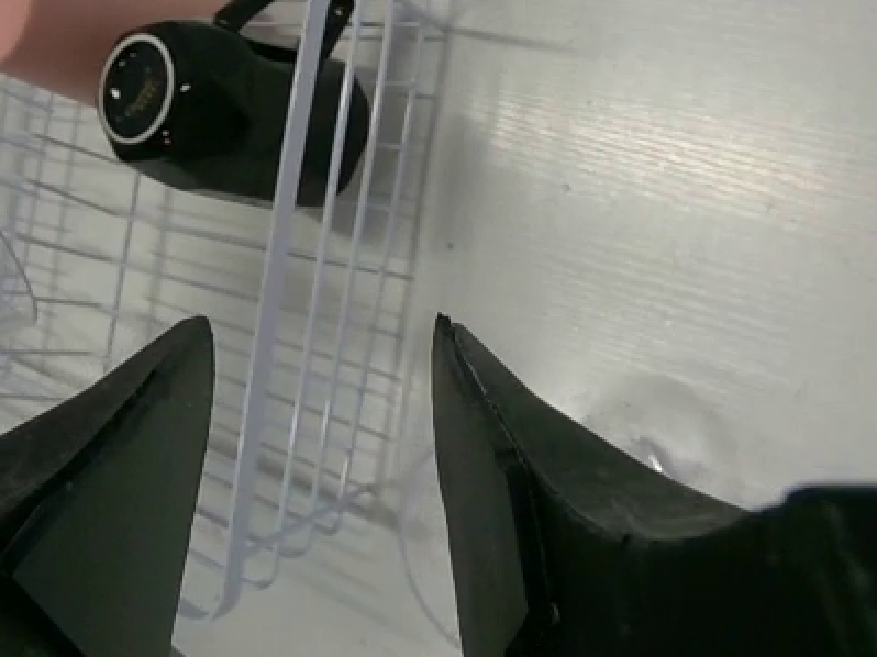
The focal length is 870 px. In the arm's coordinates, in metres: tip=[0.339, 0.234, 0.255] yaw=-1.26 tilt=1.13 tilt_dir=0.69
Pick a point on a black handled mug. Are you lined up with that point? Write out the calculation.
Black handled mug: pixel (192, 95)
Going straight down, the gripper lands at: (727, 342)
Gap right in the image: about -0.164 m
Gap up in the image: about 0.099 m
Image right, in the arm's axes = (cos(yaw), sin(yaw)) = (cos(-1.26), sin(-1.26)) = (0.306, -0.952)
Image up, in the arm's axes = (-sin(yaw), cos(yaw)) = (0.952, 0.306)
Move = gap right * image right + gap up * image up = -0.164 * (0.306, -0.952) + 0.099 * (0.952, 0.306) = (0.044, 0.186) m
New position = tip + move = (0.339, 0.234) + (0.044, 0.186) = (0.383, 0.420) m
Length of the move = sqrt(0.044^2 + 0.186^2) = 0.191 m
Lined up (within 0.02 m)? 0.191 >= 0.02, so no
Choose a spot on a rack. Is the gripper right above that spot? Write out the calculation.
Rack: pixel (284, 405)
Going straight down, the gripper lands at: (727, 342)
Gap right in the image: about -0.234 m
Gap up in the image: about -0.034 m
Image right, in the arm's axes = (cos(yaw), sin(yaw)) = (cos(-1.26), sin(-1.26)) = (0.306, -0.952)
Image up, in the arm's axes = (-sin(yaw), cos(yaw)) = (0.952, 0.306)
Move = gap right * image right + gap up * image up = -0.234 * (0.306, -0.952) + (-0.034) * (0.952, 0.306) = (-0.104, 0.212) m
New position = tip + move = (0.339, 0.234) + (-0.104, 0.212) = (0.235, 0.446) m
Length of the move = sqrt((-0.104)^2 + 0.212^2) = 0.236 m
Lined up (within 0.02 m)? 0.236 >= 0.02, so no
